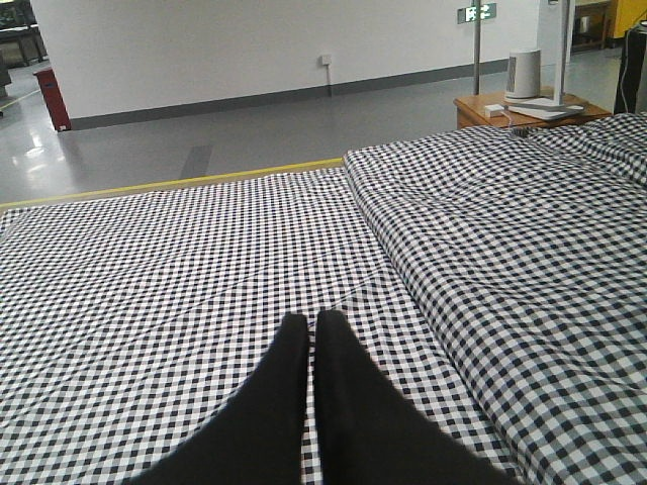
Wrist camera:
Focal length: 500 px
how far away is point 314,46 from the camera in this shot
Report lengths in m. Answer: The depth is 4.577 m.
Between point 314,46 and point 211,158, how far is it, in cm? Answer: 173.3 cm or so.
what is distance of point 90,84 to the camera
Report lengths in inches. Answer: It's 178.6 in away.
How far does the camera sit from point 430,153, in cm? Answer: Looks like 133.0 cm.
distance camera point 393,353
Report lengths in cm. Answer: It's 77.4 cm away.
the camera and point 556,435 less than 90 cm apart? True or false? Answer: True.
